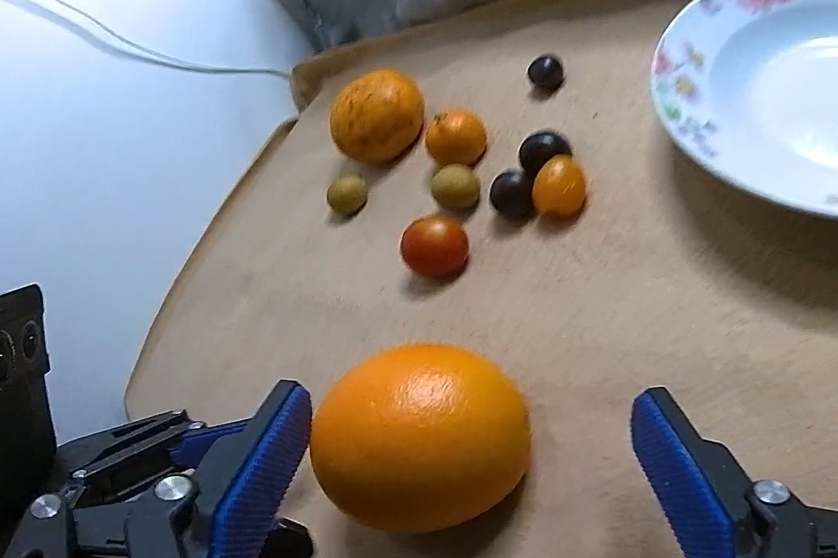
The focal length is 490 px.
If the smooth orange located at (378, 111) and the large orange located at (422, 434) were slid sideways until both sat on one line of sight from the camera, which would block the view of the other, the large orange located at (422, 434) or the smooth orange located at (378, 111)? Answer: The large orange.
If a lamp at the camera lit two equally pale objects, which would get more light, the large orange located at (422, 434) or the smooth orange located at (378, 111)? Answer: The large orange.
